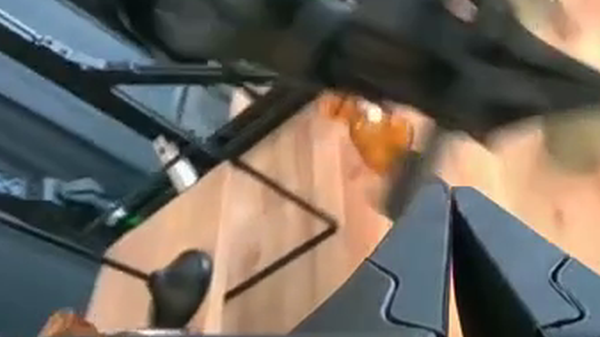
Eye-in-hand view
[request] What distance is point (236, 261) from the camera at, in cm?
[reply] 75.8 centimeters
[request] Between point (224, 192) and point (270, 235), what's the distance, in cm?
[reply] 20.8 centimeters
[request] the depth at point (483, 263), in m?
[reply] 0.079 meters
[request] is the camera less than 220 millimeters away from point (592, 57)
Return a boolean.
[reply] false
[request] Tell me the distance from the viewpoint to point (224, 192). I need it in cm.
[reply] 53.5 centimeters
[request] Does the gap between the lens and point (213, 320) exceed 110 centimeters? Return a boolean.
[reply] false
